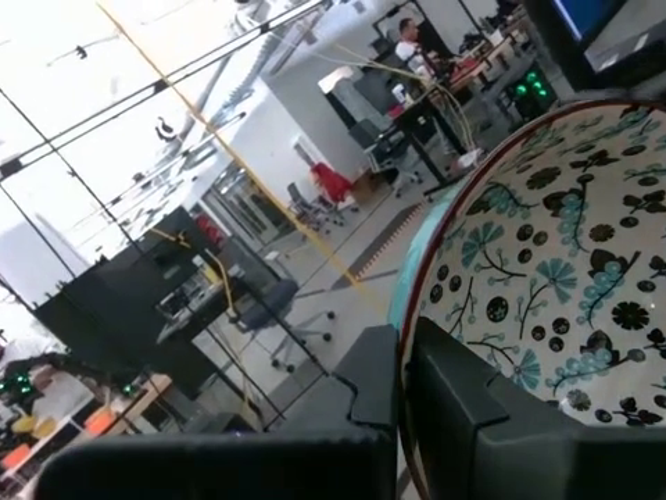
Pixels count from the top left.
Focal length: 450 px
Going straight from the surface at 206,85 to the surface at 52,239 covers 7.3 ft.
Measured from the camera, the surface at 366,247 is 15.8 ft away.
The surface at 82,52 lies at roughly 11.5 ft from the camera.
Seen from the camera, of the surface at 52,239 and the surface at 539,131 the further one is the surface at 52,239.
